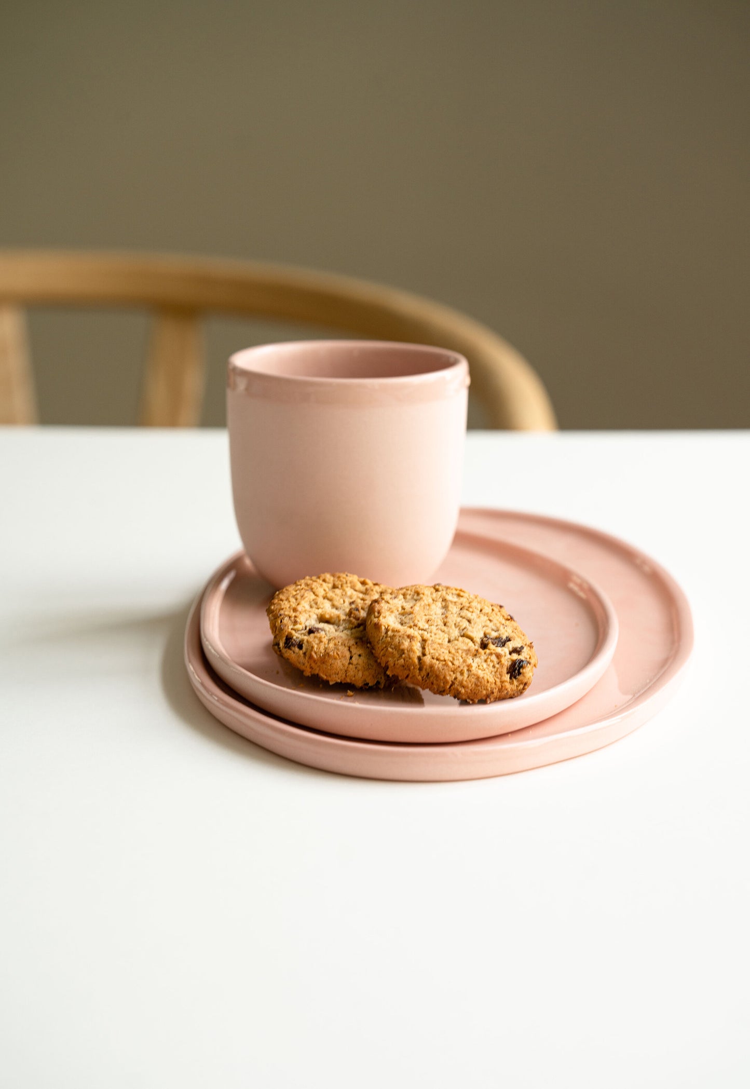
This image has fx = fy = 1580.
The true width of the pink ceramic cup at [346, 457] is 90 millimetres.
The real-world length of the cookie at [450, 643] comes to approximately 60 millimetres.
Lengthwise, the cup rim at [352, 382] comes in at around 94 millimetres.
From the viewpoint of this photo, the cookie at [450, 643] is 541 millimetres away.
